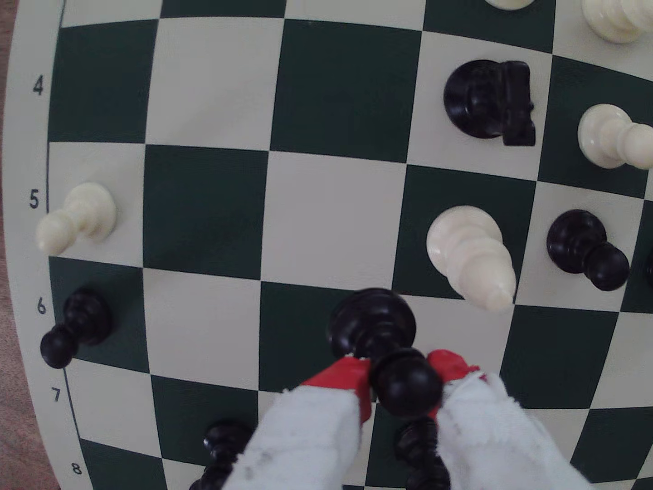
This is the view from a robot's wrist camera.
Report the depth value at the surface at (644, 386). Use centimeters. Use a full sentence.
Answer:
Seen from the camera, the surface at (644, 386) lies at a depth of 16.4 centimeters.
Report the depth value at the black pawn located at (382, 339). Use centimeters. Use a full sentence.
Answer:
Seen from the camera, the black pawn located at (382, 339) lies at a depth of 10.8 centimeters.
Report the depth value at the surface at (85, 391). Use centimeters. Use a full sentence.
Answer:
Seen from the camera, the surface at (85, 391) lies at a depth of 17.7 centimeters.
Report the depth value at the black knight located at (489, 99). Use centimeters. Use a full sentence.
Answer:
Seen from the camera, the black knight located at (489, 99) lies at a depth of 12.1 centimeters.
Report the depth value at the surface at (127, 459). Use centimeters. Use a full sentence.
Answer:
Seen from the camera, the surface at (127, 459) lies at a depth of 18.5 centimeters.
